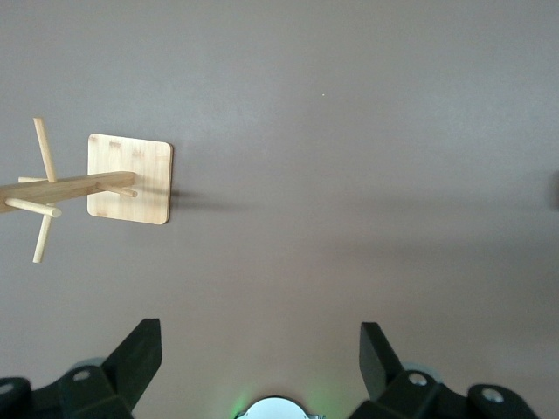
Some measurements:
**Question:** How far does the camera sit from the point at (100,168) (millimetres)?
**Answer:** 651 millimetres or so.

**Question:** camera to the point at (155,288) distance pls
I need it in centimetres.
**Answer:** Approximately 70.2 centimetres.

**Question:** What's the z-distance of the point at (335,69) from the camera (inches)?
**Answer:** It's 24.1 inches away.

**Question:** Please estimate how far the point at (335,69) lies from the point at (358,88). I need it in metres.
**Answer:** Approximately 0.054 metres.

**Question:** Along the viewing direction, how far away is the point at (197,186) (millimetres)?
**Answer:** 660 millimetres or so.

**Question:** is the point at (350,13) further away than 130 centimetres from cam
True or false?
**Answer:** False

